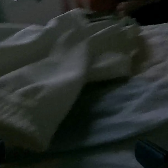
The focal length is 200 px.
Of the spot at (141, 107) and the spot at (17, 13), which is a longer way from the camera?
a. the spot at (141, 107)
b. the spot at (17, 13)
b.

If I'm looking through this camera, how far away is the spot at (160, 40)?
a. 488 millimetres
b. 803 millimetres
a.

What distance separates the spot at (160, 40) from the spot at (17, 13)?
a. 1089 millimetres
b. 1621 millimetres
b.

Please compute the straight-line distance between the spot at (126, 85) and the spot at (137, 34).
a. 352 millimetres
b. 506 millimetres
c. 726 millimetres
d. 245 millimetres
d.

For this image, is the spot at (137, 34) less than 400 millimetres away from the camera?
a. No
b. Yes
a.

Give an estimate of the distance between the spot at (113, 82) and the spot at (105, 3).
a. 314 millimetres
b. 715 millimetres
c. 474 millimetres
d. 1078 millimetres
d.

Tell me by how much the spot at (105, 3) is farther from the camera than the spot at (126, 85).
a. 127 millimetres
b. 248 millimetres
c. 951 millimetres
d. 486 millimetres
c.

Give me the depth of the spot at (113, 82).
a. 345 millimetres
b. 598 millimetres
a.

